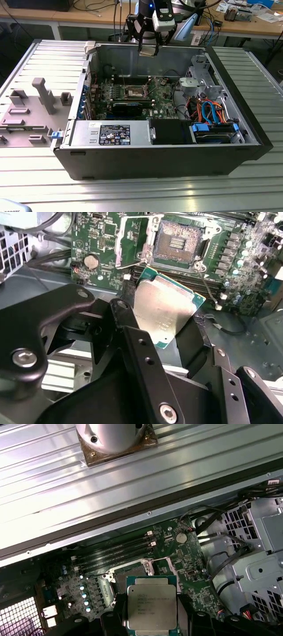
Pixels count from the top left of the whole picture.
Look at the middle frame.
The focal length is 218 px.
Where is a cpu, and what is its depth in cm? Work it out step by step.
Position in the image: (164, 308)
Opposite edges: (137, 285), (184, 325)
Size in the image = sqrt((184 - 137)**2 + (325 - 285)**2) = 62 px
Real size ~ 4.2 cm
Depth = focal length * real size / size in the image = 218 * 4.2 / 62 = 14.8 cm
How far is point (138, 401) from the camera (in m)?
0.067
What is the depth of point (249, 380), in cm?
10.8
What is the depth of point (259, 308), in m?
0.343
